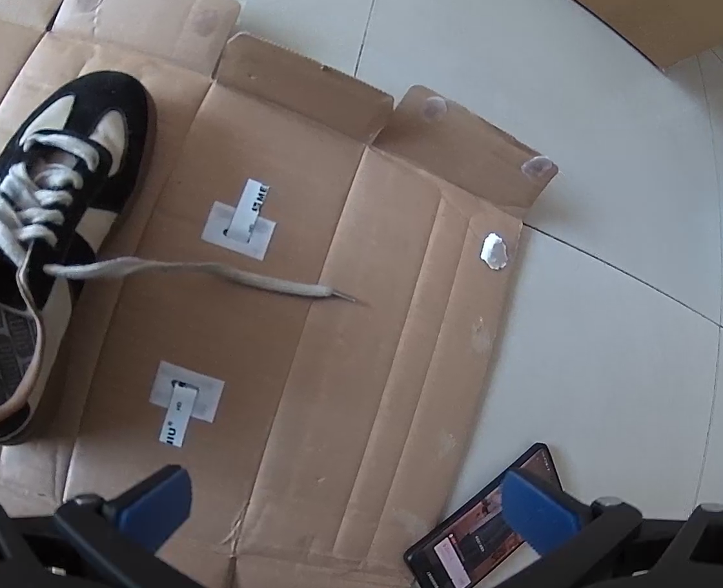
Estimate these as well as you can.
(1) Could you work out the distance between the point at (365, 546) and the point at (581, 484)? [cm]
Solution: 24.6cm
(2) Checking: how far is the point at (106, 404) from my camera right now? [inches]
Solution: 10.9in
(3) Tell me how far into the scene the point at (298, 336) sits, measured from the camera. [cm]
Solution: 33.4cm
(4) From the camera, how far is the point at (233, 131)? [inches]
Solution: 13.1in
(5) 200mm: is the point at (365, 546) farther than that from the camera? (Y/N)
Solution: Y
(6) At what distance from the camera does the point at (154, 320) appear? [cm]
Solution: 29.8cm
